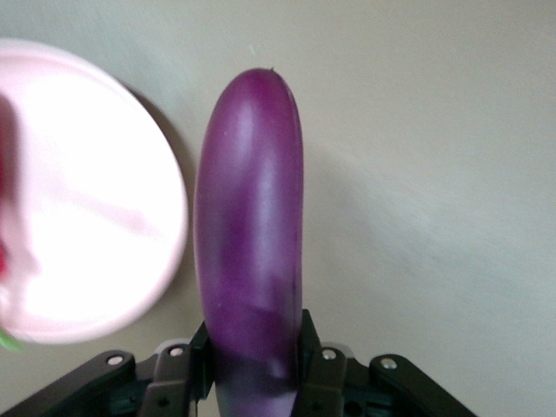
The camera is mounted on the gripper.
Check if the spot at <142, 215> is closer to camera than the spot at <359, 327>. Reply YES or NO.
YES
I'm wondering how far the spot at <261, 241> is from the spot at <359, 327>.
Roughly 8.4 in
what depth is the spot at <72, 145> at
Roughly 9.3 in
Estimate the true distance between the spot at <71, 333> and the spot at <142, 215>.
Roughly 3.9 in
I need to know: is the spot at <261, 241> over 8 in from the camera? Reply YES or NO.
NO
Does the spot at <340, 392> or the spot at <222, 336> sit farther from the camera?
The spot at <222, 336>
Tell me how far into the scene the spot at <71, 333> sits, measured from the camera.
Roughly 9.6 in
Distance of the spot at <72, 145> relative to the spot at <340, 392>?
Roughly 9.4 in
